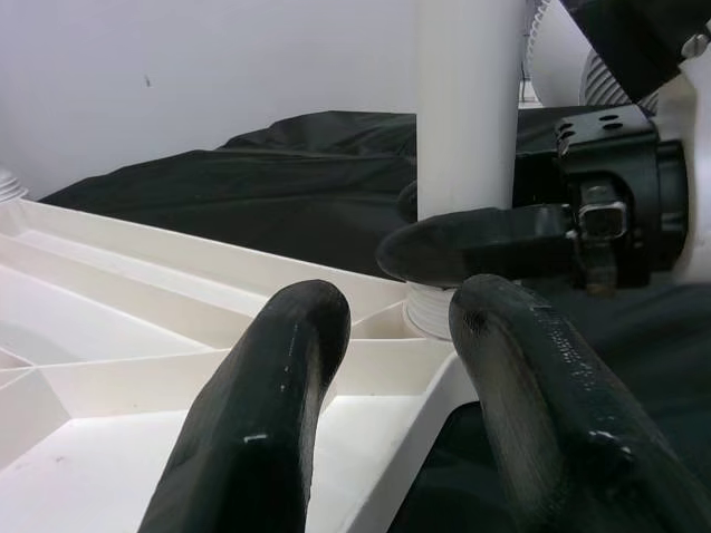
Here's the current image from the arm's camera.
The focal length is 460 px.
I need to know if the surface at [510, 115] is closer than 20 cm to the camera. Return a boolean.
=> True
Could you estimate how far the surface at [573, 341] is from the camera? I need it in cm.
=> 6.7 cm
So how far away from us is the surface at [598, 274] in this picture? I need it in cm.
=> 14.7 cm
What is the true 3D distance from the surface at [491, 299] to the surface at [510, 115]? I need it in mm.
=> 99 mm
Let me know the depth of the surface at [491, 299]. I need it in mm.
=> 83 mm
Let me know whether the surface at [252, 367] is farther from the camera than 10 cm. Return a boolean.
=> False
